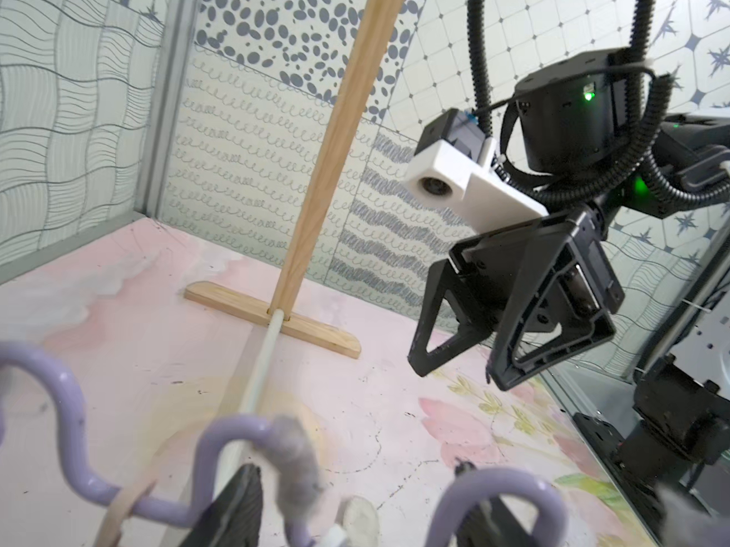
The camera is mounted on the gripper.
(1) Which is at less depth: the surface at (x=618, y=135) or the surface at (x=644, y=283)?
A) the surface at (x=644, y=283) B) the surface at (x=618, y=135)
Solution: B
